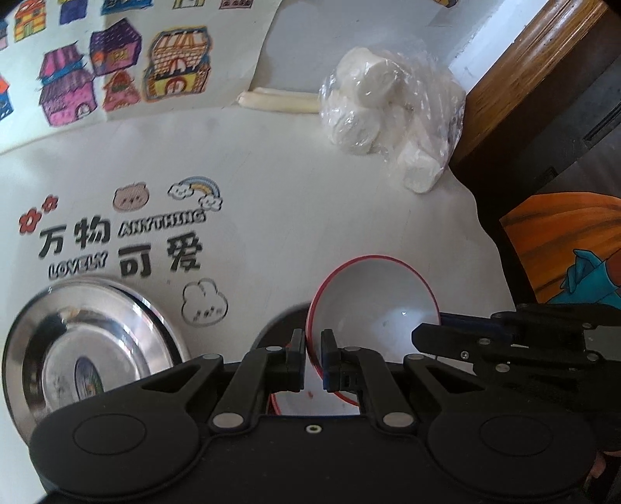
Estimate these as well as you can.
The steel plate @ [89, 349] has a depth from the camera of 0.173 m.
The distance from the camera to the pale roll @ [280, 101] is 0.343 m.
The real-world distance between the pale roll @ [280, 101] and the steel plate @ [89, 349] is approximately 0.361 m.
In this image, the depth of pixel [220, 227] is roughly 0.267 m.
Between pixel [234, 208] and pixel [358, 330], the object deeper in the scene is pixel [234, 208].
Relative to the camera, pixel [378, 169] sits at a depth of 0.381 m.
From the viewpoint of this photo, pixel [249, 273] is 0.261 m away.
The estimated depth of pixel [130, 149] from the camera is 0.261 m.
